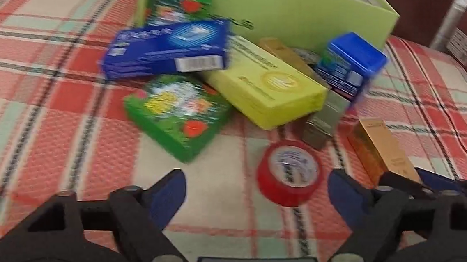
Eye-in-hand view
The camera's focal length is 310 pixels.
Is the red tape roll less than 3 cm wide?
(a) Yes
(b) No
b
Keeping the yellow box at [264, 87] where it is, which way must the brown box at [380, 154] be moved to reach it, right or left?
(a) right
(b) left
b
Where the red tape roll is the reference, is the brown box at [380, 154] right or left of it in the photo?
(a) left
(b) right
b
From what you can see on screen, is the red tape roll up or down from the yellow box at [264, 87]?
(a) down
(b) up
a
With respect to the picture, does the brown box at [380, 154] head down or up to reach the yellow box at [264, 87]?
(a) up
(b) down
a
